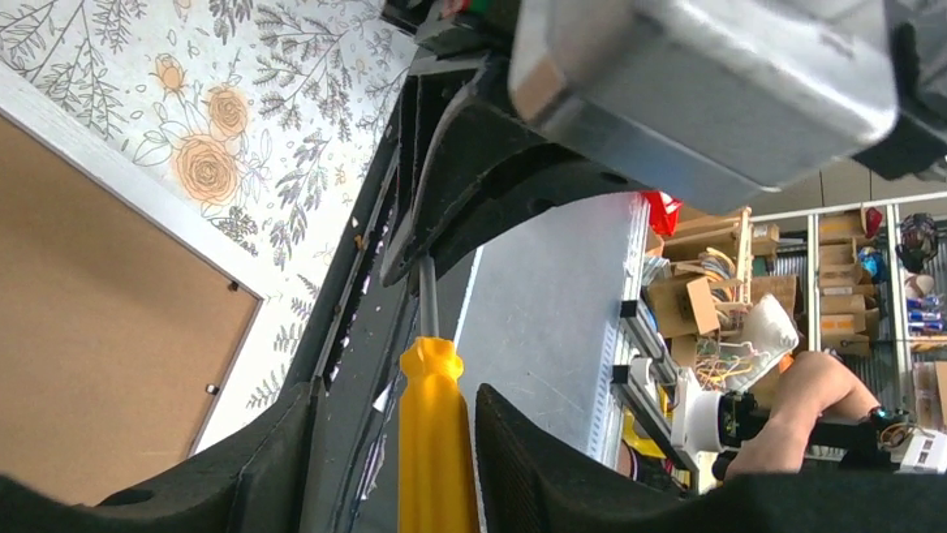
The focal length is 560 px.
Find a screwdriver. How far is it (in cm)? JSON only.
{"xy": [438, 508], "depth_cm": 11.7}
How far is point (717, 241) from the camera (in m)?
3.453
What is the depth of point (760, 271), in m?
3.822
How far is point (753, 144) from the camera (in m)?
0.069
